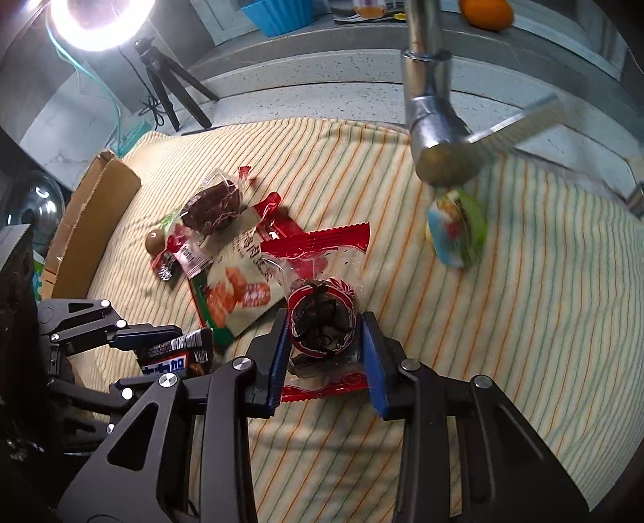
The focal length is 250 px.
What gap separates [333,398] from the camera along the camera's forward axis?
117 mm

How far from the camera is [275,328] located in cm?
10.1

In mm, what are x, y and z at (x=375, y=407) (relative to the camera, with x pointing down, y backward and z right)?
(52, -71, 18)

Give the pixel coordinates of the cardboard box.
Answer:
(93, 213)

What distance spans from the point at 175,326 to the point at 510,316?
21.4cm

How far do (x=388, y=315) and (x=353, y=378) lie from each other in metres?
0.04

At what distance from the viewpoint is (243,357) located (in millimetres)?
79

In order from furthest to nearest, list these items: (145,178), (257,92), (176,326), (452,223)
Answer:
(257,92), (145,178), (176,326), (452,223)

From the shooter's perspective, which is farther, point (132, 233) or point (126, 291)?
point (132, 233)

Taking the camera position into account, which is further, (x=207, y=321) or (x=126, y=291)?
(x=126, y=291)

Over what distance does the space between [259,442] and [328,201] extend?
0.536 ft

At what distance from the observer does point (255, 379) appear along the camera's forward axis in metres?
0.07

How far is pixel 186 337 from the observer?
137mm

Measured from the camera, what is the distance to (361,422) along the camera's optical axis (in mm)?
108

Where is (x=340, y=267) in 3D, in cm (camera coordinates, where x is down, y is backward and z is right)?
(0.6, -11.4, 0.8)

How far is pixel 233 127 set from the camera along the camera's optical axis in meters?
0.26

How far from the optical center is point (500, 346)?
0.10 metres
